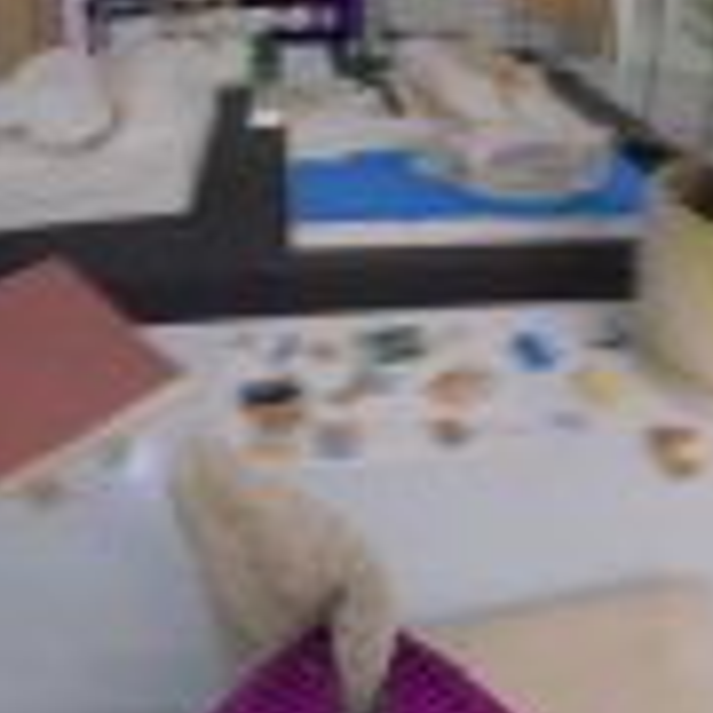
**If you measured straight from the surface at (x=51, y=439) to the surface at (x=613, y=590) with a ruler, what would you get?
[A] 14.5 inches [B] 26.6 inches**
[A] 14.5 inches

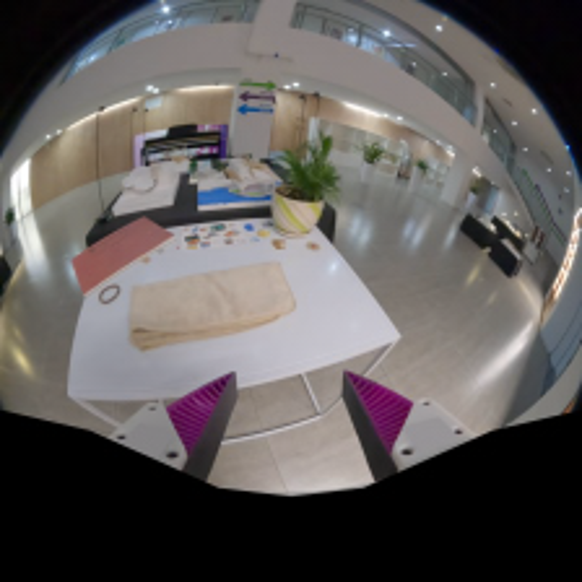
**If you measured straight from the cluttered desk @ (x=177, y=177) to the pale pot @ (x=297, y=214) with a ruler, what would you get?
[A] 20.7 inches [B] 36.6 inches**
[B] 36.6 inches

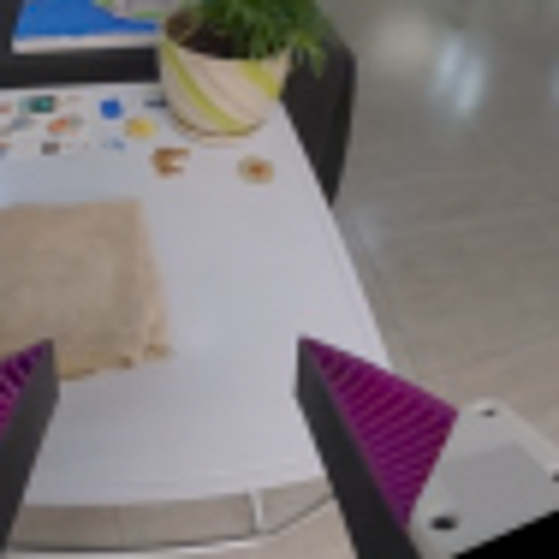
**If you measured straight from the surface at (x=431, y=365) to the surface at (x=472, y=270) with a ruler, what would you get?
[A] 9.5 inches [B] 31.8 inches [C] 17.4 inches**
[C] 17.4 inches

